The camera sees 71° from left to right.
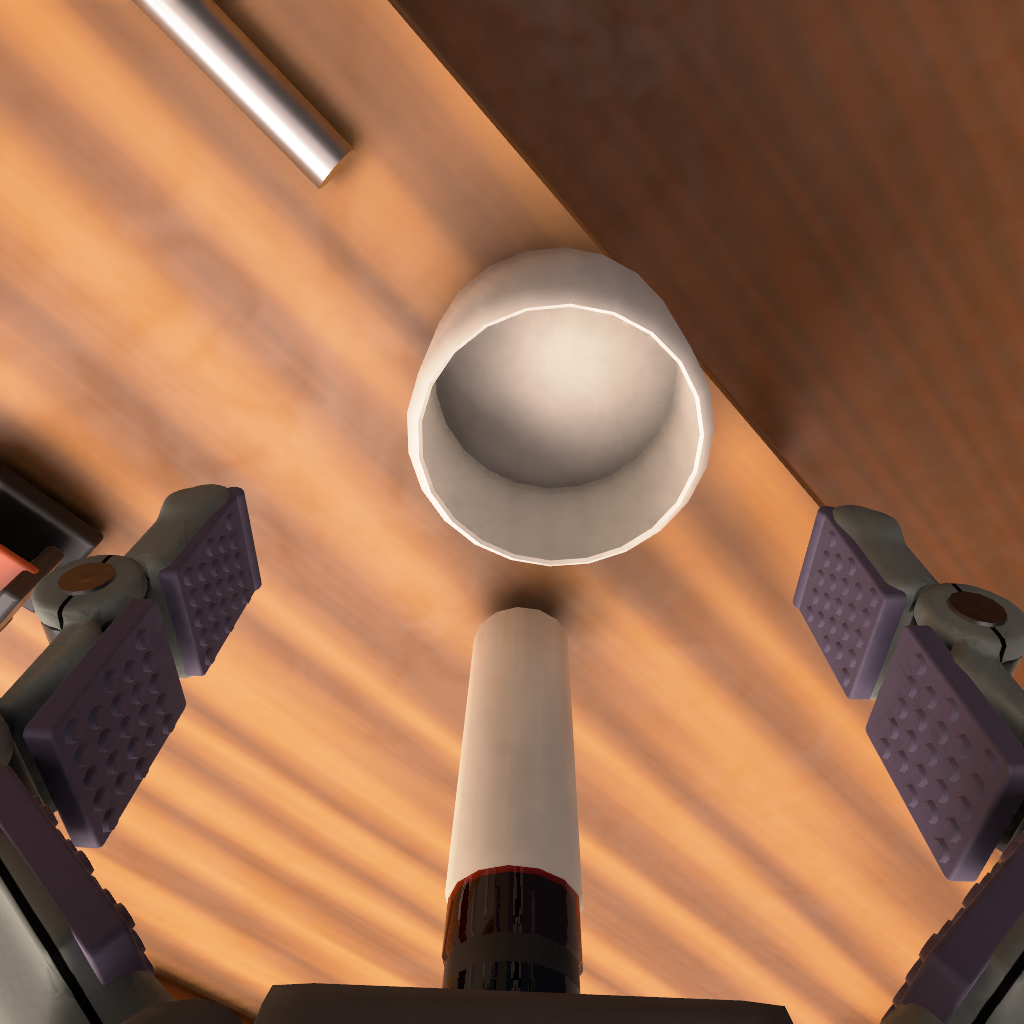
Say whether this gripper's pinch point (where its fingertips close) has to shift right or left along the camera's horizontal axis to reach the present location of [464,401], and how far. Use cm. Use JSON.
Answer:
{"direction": "left", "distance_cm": 2.1}

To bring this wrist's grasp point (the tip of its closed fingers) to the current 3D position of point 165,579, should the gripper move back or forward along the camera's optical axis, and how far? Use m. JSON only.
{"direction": "back", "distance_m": 0.029}

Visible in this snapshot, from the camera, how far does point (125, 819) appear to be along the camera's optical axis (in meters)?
0.397

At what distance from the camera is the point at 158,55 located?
21.3 centimetres

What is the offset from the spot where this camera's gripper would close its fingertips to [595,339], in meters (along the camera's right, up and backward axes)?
(0.026, 0.066, -0.110)

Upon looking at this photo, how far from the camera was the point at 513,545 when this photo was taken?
242 millimetres

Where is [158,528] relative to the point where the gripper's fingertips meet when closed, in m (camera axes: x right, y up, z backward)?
(-0.063, 0.003, 0.019)

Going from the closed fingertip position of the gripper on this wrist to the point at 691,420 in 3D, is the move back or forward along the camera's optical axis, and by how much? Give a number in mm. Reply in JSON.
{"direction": "forward", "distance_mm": 91}

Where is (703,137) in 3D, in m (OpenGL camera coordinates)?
(0.233, 0.455, -0.873)

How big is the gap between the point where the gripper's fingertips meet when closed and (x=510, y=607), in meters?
0.178

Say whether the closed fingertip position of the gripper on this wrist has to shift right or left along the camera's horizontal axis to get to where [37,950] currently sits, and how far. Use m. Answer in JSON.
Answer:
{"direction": "left", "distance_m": 0.045}

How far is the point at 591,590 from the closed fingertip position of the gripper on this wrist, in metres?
0.173

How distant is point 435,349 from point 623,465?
0.101 m

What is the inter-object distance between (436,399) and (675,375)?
0.086 m

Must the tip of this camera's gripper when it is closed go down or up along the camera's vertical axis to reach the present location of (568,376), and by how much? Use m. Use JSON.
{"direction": "up", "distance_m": 0.055}

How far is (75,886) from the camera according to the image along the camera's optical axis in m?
0.067

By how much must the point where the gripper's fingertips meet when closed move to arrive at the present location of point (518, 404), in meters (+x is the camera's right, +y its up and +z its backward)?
(-0.001, 0.045, -0.123)

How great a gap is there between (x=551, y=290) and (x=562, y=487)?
101mm

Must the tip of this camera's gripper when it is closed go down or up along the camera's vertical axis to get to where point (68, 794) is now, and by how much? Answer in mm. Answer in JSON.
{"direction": "down", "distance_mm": 29}

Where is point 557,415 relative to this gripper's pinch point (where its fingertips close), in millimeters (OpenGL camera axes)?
(14, 42, -125)
